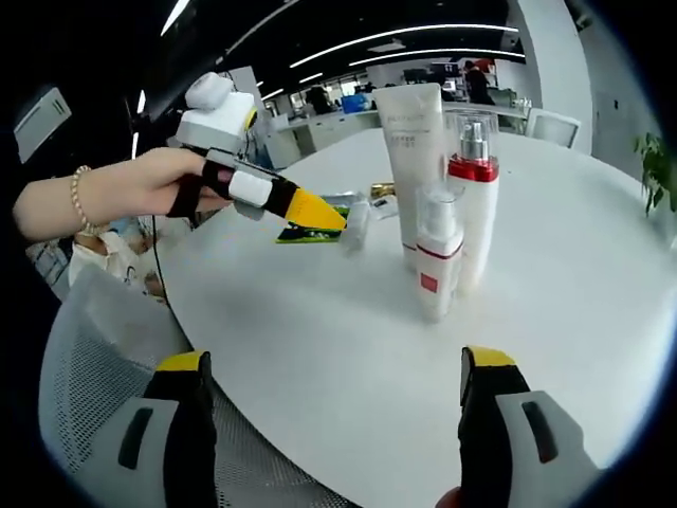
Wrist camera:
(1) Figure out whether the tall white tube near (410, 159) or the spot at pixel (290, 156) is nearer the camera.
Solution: The tall white tube near (410, 159).
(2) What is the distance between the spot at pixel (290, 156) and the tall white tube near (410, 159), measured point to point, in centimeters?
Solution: Around 382.0 cm.
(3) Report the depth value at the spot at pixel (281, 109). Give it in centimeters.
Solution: Around 447.0 cm.
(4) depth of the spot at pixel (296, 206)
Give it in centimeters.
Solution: Around 16.6 cm.
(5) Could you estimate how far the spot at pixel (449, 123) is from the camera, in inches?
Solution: Around 5.0 in.
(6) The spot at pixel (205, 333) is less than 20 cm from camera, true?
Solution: No.
